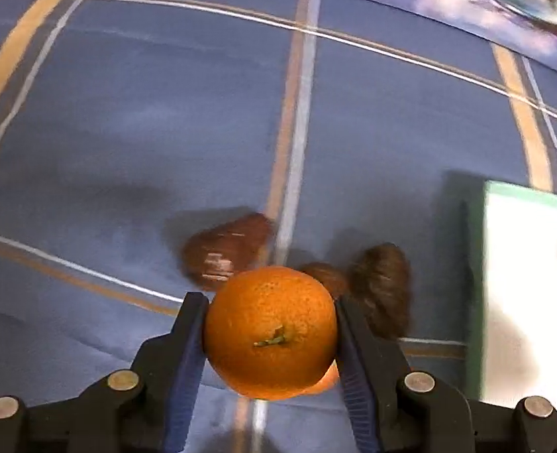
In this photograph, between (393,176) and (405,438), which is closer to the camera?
(405,438)

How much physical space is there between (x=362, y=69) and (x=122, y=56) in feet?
0.60

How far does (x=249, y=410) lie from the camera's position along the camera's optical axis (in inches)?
8.03

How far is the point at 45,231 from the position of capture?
214 mm

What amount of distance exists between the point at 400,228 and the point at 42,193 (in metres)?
0.23

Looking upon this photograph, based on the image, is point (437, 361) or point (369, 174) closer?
point (437, 361)

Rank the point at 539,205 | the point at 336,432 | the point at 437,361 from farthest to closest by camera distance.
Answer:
1. the point at 539,205
2. the point at 437,361
3. the point at 336,432

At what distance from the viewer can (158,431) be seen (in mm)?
69

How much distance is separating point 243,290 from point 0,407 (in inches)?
2.73

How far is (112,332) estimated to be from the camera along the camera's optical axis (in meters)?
0.20

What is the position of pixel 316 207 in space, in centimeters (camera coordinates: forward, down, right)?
(25.0, -1.2, 2.4)

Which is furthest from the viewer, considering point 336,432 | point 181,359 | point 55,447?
point 336,432

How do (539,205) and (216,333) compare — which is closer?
(216,333)

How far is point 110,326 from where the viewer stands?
0.673ft

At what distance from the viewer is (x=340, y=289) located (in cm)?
21.1

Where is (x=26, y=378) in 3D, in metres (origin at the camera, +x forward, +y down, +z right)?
(0.185, 0.088, -0.139)

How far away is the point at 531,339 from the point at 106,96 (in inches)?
13.51

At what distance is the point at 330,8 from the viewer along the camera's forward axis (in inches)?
12.54

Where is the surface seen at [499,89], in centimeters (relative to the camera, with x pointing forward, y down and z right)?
(31.8, -12.1, 20.5)

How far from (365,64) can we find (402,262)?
0.17m

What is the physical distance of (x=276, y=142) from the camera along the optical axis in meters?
0.26

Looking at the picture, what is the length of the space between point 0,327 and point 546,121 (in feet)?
1.51

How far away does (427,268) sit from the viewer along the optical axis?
249mm
